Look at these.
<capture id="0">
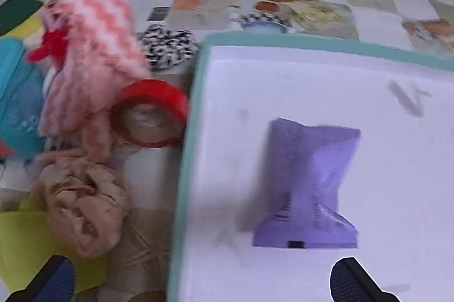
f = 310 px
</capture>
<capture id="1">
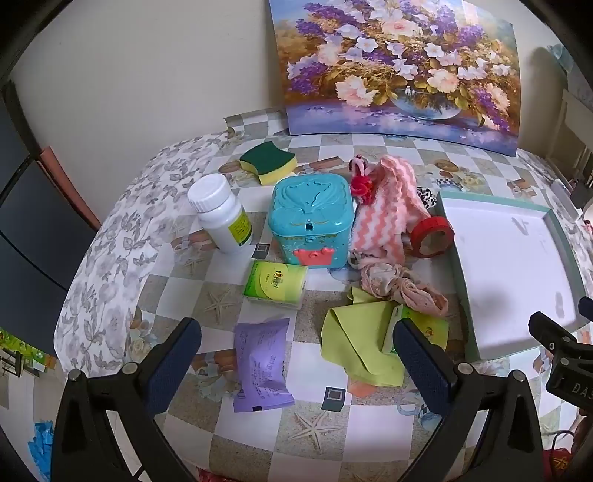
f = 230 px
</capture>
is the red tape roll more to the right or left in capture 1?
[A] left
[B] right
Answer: B
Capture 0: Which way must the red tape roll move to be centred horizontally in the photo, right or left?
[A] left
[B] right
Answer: B
